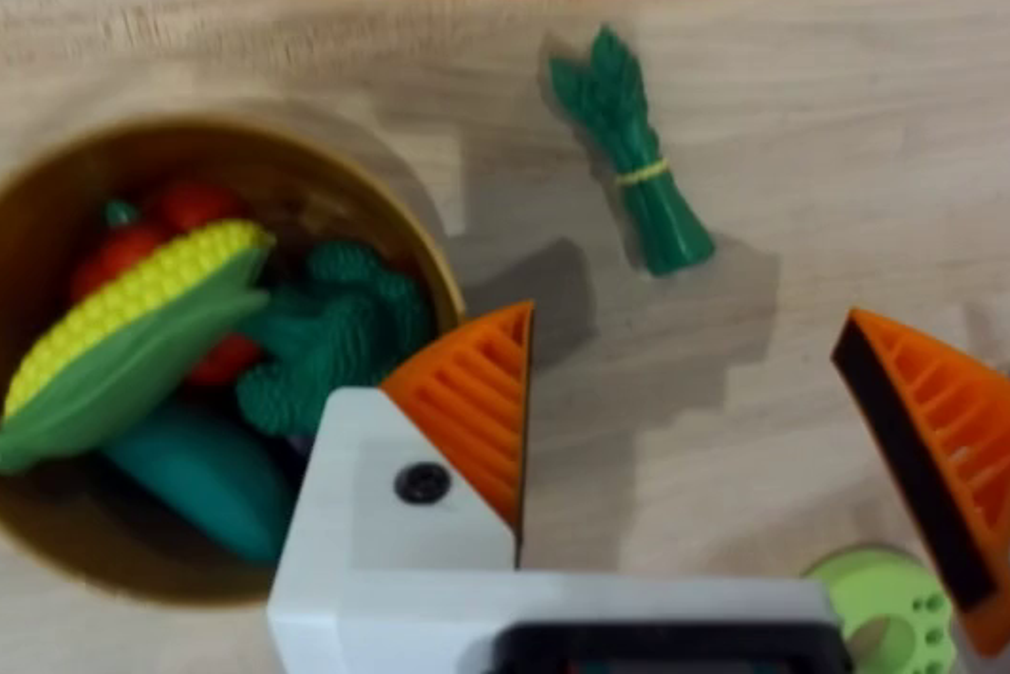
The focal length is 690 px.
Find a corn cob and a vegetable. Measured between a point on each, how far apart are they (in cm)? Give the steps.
Corn cob: pixel (128, 346), depth ≈ 17.2 cm
Vegetable: pixel (631, 156), depth ≈ 26.0 cm
Offset across the image ≈ 15.8 cm
Depth offset = 26.0 - 17.2 = 8.8 cm
Distance = √(offset across the image² + depth offset²) = √(15.8² + 8.8²) = 18.1 cm
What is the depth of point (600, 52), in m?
0.25
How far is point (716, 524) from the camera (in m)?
0.32
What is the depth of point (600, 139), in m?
0.27
